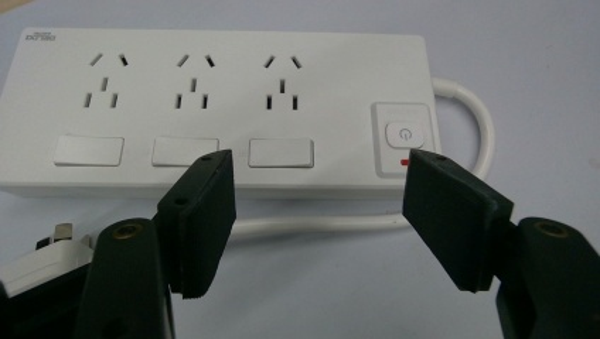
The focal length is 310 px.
Find the depth of the spot at column 324, row 85. Use a full sentence. -> The estimated depth of the spot at column 324, row 85 from the camera is 15.3 centimetres.
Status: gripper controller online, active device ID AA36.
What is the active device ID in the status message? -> AA36
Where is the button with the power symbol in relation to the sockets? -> It is to the right of the sockets, on the same face of the power strip.
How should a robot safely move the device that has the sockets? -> Grip it firmly by the sides of its casing, without pulling on the cord or poking into the socket slots.
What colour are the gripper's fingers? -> Black
